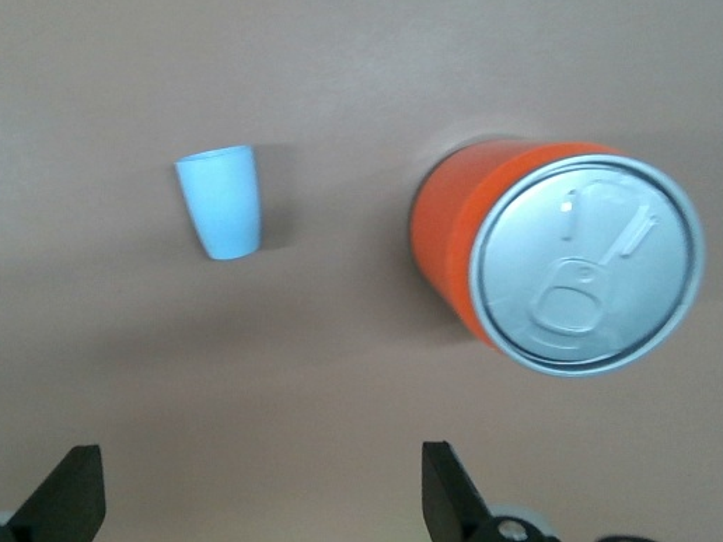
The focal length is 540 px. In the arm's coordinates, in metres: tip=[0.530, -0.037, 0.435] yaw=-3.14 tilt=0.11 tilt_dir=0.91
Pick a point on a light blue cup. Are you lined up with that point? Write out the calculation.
Light blue cup: at (219, 178)
Spot straight below the gripper: (311, 229)
Gap right in the picture ≈ -0.086 m
Gap up in the picture ≈ 0.060 m
Picture right, in the arm's axes = (cos(yaw), sin(yaw)) = (cos(-3.14), sin(-3.14)) = (-1.000, -0.002)
Picture up, in the arm's axes = (-sin(yaw), cos(yaw)) = (0.002, -1.000)
Move = gap right * picture right + gap up * picture up = -0.086 * (-1.000, -0.002) + 0.060 * (0.002, -1.000) = (0.086, -0.060) m
New position = tip + move = (0.530, -0.037) + (0.086, -0.060) = (0.616, -0.097) m
Length of the move = sqrt(0.086^2 + (-0.060)^2) = 0.105 m
Lined up (within 0.02 m)? 0.105 >= 0.02, so no
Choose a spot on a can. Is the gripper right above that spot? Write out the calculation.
Can: at (562, 248)
Spot straight below the gripper: (311, 229)
Gap right in the picture ≈ 0.191 m
Gap up in the picture ≈ 0.015 m, ignoring height (the point only appears below the landing spot because of the viewpoint)
Picture right, in the arm's axes = (cos(yaw), sin(yaw)) = (cos(-3.14), sin(-3.14)) = (-1.000, -0.002)
Picture up, in the arm's axes = (-sin(yaw), cos(yaw)) = (0.002, -1.000)
Move = gap right * picture right + gap up * picture up = 0.191 * (-1.000, -0.002) + 0.015 * (0.002, -1.000) = (-0.191, -0.015) m
New position = tip + move = (0.530, -0.037) + (-0.191, -0.015) = (0.339, -0.052) m
Length of the move = sqrt((-0.191)^2 + (-0.015)^2) = 0.192 m
Lined up (within 0.02 m)? 0.192 >= 0.02, so no
